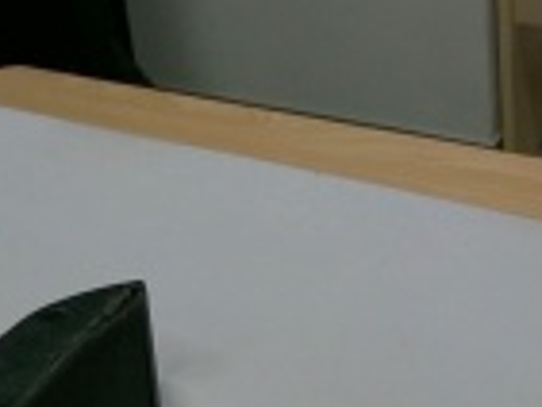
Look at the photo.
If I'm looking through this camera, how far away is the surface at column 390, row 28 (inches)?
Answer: 63.0in.
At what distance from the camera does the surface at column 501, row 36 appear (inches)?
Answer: 58.4in.
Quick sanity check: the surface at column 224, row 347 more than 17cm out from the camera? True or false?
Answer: True.
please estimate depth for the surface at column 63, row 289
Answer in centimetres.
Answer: 42.2cm.
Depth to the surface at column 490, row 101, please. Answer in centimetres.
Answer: 154.5cm.
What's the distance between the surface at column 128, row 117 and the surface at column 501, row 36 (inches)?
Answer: 40.0in.
